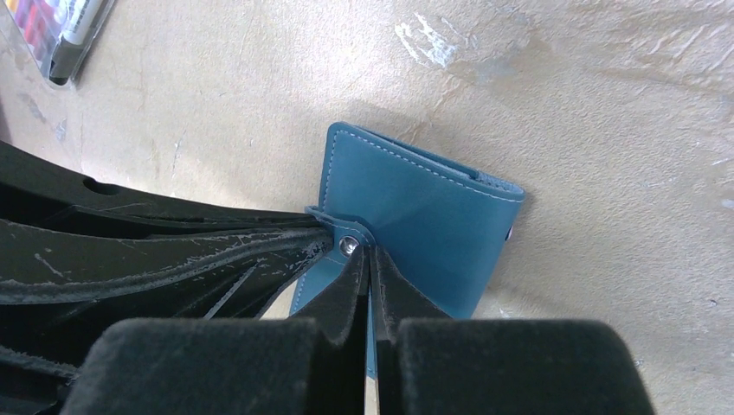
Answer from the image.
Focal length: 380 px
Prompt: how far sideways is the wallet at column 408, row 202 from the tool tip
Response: Right: 1.5cm.

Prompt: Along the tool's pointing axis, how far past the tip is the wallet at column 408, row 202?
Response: ~1.0cm.

